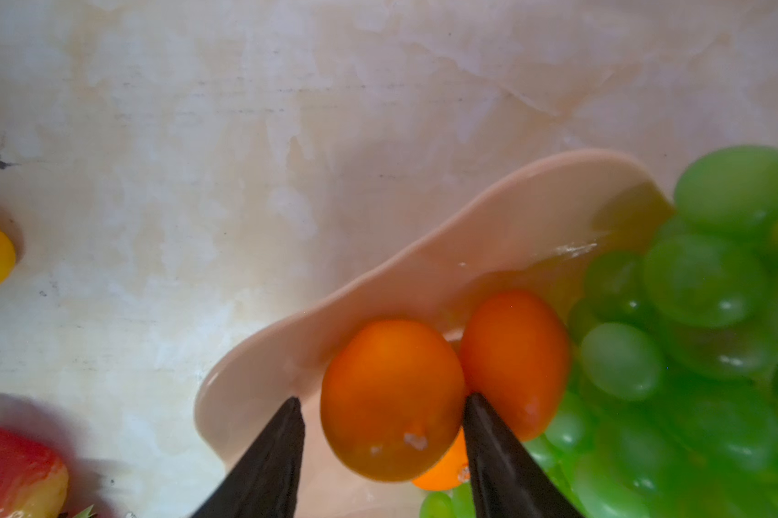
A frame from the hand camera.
Q1. From the camera's view, which side of the strawberry at <21, 496> faces away from the small round orange tangerine at <393, 384>, right or left, so a sideways reach there won't hit the small round orange tangerine at <393, 384>? Return JSON.
A1. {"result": "left"}

Q2. If the strawberry at <21, 496> tows the small round orange tangerine at <393, 384> behind it, which way is the pair heading in the image, right or left? Return JSON.
A2. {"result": "left"}

Q3. If this image loads line by line from the bottom up, which of the strawberry at <21, 496> or the small round orange tangerine at <393, 384> appears on screen first? Return JSON.
A3. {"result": "the strawberry"}

